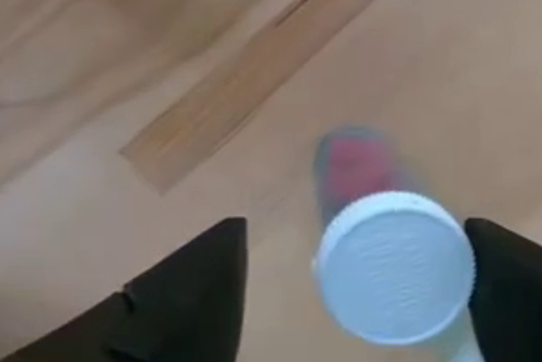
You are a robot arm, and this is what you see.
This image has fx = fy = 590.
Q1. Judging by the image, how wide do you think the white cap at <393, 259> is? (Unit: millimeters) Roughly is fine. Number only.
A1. 27

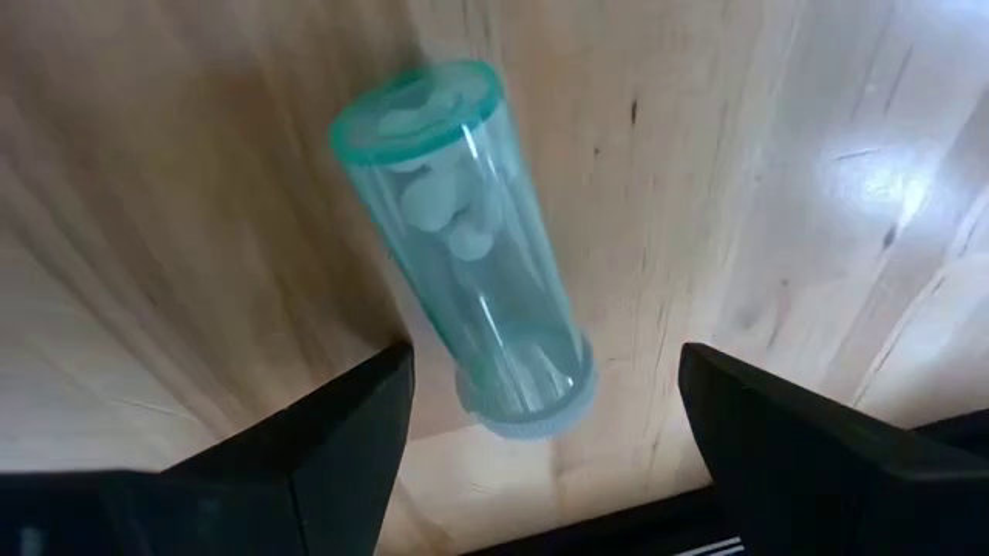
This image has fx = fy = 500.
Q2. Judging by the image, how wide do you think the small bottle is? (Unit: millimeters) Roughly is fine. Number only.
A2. 23

